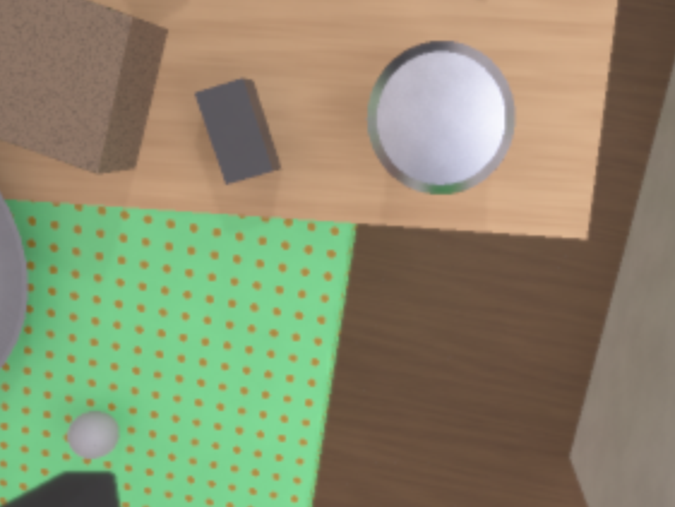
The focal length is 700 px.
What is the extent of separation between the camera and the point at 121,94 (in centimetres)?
36.5

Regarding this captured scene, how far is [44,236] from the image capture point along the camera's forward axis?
42.7 centimetres

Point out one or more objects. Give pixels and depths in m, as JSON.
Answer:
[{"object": "ball", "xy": [92, 433], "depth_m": 0.417}, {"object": "can", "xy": [440, 116], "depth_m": 0.249}, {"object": "block", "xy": [239, 130], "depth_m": 0.377}, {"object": "box", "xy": [39, 66], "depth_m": 0.361}]

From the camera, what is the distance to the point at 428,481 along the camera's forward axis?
1.17m

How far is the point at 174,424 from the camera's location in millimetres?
437

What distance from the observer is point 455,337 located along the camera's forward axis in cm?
111.7

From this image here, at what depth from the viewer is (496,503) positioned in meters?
1.16

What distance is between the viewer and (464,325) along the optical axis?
1111 mm

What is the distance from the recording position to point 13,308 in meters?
0.42
